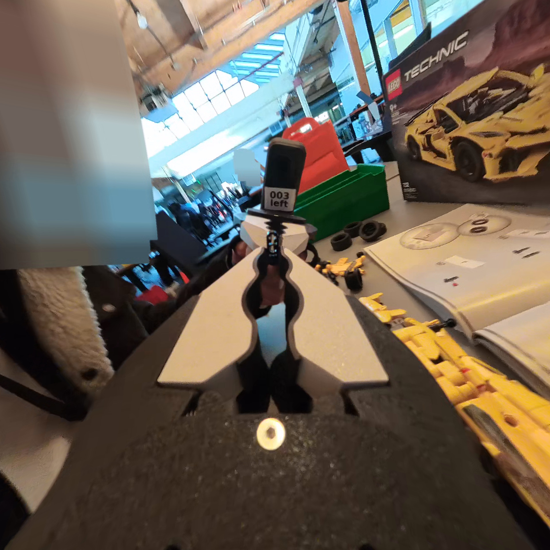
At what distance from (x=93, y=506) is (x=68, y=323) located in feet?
0.963

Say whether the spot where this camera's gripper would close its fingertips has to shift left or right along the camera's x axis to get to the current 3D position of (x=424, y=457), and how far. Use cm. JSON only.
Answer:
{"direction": "right", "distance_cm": 3.1}

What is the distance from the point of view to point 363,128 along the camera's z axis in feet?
12.650

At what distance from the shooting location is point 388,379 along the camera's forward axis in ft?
0.211

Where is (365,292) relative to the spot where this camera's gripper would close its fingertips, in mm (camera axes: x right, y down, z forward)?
(136, 42, 192)

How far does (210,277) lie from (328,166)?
93.2cm

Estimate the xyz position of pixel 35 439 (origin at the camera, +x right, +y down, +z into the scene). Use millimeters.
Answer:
(-237, 163, 229)

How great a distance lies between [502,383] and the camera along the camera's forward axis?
0.139m

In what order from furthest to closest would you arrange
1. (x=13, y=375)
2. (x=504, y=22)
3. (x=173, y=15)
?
(x=173, y=15), (x=504, y=22), (x=13, y=375)

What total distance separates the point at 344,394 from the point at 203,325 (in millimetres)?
50

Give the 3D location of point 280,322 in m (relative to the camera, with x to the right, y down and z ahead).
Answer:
(0.009, 0.078, 0.384)

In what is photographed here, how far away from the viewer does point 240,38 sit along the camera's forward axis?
13.583 ft

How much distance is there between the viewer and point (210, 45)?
4.062 metres

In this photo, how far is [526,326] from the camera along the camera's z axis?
176 millimetres

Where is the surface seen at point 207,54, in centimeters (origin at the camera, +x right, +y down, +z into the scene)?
(-122.7, -399.1, 417.8)

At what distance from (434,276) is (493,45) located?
30.3 cm

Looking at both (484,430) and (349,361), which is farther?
(484,430)

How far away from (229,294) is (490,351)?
0.785 feet

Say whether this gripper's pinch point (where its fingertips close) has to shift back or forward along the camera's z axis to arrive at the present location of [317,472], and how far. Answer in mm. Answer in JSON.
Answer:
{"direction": "back", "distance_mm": 108}

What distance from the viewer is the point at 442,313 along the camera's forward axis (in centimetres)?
24.3

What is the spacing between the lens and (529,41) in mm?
264

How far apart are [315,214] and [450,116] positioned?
0.960ft

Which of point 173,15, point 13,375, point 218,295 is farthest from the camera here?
point 173,15

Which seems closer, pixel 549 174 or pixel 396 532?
pixel 396 532

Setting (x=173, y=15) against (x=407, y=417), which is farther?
(x=173, y=15)

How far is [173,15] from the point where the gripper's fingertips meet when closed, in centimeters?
530.1

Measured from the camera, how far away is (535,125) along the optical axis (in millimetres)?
290
